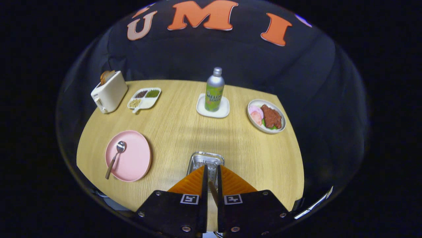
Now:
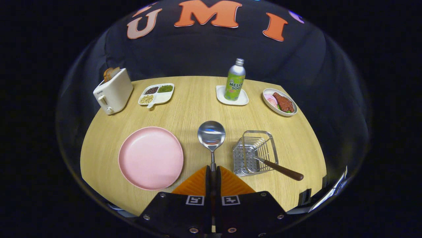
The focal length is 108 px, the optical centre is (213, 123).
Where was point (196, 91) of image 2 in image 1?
[180, 98]
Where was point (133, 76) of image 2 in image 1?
[132, 75]
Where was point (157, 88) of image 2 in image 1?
[146, 92]
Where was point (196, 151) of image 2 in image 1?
[163, 158]
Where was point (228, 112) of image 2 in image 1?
[203, 124]
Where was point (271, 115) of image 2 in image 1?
[250, 131]
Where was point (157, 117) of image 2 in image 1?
[139, 122]
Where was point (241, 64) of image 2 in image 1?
[219, 75]
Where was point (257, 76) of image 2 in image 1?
[252, 84]
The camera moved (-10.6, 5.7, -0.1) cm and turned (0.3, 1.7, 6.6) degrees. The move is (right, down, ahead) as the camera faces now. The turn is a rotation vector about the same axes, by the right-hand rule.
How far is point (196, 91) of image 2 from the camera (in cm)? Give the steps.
Match in image 1: (180, 98)
Lens distortion: too large to triangulate
Estimated depth: about 47.9 cm
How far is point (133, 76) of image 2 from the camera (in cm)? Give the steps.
Match in image 1: (132, 75)
Lens distortion: too large to triangulate
Estimated depth: about 62.8 cm
